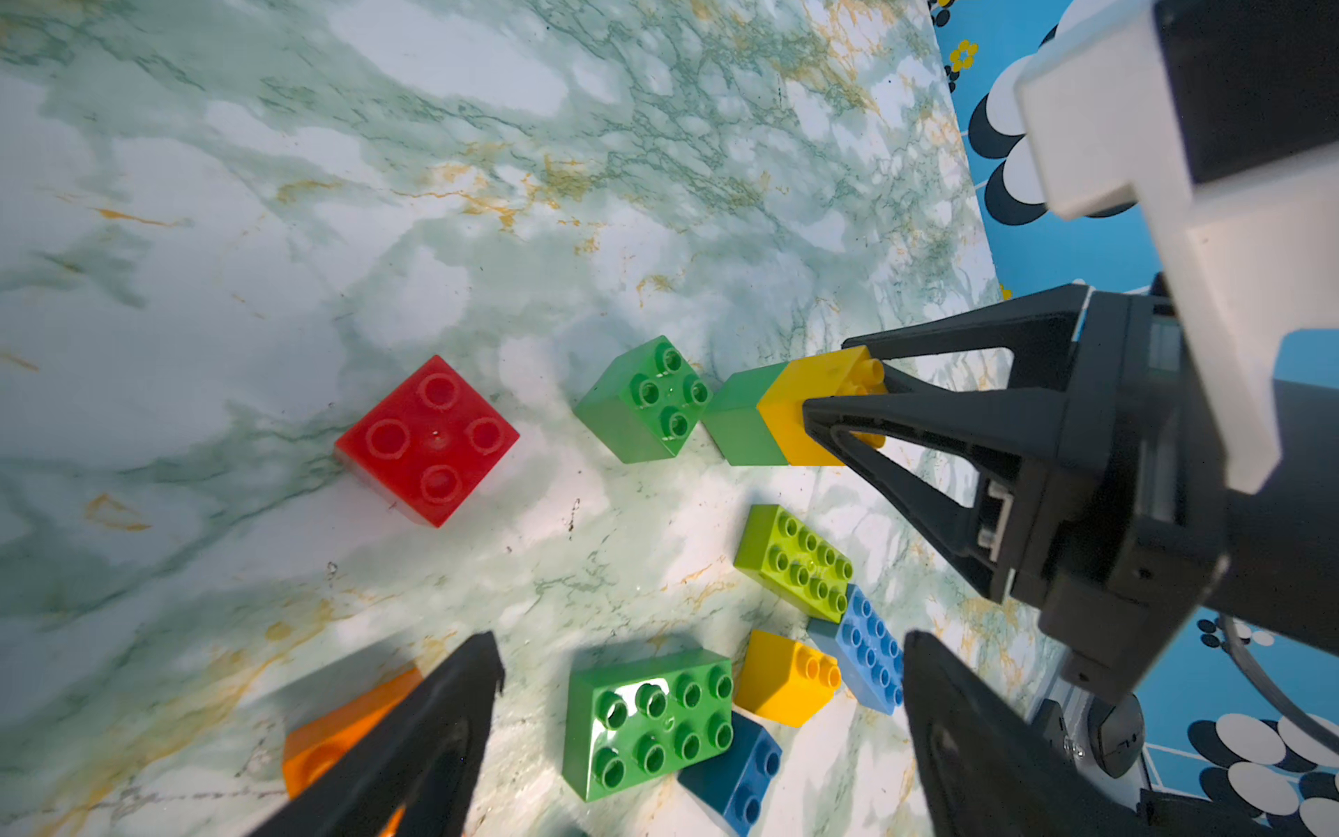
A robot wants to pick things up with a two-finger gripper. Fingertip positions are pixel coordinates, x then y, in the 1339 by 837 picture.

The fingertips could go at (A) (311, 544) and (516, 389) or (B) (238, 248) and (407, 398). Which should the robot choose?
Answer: A

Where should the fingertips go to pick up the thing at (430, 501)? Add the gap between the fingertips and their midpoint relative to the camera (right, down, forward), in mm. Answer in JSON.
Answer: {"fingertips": [[345, 382], [487, 509]], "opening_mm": 55, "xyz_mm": [-84, 16, 145]}

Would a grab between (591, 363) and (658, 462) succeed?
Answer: Yes

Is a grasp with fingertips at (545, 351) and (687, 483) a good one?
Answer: Yes

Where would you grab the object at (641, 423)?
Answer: [[619, 337], [638, 478]]

